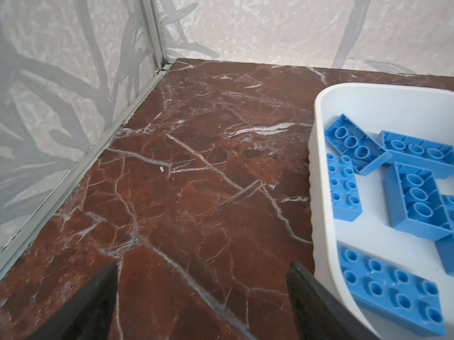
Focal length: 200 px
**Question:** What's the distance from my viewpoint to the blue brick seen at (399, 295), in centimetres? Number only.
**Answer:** 14.2

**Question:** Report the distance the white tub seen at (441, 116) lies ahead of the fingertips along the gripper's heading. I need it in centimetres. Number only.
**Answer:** 14.8

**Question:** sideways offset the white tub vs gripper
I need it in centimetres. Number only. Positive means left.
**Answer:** -26.0

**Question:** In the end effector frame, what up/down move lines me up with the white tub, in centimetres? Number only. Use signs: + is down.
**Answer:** -3.0

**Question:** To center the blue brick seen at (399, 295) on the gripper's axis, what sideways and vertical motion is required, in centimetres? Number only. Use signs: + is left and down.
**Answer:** -14.1, 5.7

